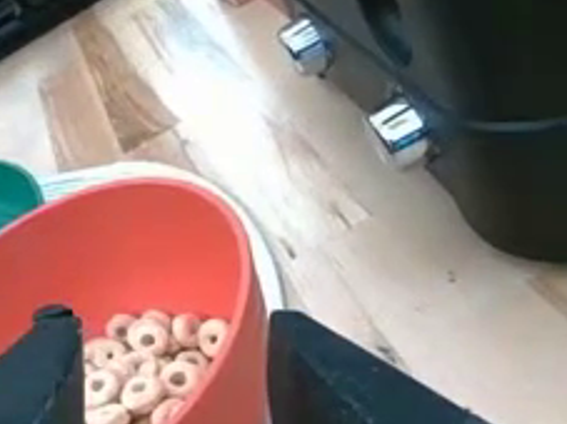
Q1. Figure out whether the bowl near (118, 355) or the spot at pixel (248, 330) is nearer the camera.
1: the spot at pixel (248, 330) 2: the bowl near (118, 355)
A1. 1

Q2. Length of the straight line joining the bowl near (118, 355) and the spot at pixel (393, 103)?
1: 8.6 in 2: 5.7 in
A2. 2

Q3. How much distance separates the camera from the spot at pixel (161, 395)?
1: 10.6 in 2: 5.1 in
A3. 1

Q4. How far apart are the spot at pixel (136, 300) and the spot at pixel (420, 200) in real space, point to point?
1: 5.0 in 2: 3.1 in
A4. 1

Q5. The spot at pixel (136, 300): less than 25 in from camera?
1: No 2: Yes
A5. 2

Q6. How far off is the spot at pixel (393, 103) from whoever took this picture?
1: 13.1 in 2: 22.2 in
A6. 1

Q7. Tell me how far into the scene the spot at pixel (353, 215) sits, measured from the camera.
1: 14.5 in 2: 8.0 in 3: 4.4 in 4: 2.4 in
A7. 1

